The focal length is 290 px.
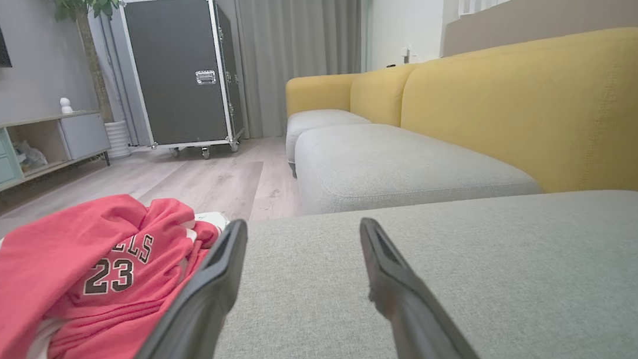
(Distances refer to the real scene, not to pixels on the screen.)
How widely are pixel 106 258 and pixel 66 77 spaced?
331.4 centimetres

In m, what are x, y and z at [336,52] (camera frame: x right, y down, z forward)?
(0.200, -1.528, 3.614)

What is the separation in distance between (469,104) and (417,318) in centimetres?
118.9

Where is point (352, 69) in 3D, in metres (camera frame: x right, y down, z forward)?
(0.407, -1.357, 3.690)

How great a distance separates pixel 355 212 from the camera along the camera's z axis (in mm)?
486

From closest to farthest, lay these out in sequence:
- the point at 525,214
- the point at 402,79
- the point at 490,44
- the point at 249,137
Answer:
the point at 525,214 → the point at 490,44 → the point at 402,79 → the point at 249,137

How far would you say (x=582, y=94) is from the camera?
0.68m

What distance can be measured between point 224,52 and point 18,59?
1.57 meters

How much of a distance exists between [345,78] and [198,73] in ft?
4.39

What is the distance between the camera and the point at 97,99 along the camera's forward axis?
9.672 ft

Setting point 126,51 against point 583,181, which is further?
point 126,51

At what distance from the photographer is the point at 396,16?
251.6cm

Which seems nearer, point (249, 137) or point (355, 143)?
point (355, 143)

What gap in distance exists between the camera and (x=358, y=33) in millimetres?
3602

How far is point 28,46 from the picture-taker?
214.2cm

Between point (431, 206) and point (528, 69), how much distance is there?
0.63 metres

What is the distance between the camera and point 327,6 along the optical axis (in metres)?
3.47

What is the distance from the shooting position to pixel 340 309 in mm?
250

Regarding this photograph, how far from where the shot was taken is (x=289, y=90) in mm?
2877

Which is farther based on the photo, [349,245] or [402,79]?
[402,79]

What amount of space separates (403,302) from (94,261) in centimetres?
25.7

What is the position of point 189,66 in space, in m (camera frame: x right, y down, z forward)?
(-1.066, -0.936, 2.379)

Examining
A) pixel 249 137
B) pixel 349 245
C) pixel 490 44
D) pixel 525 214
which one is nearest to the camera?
pixel 349 245
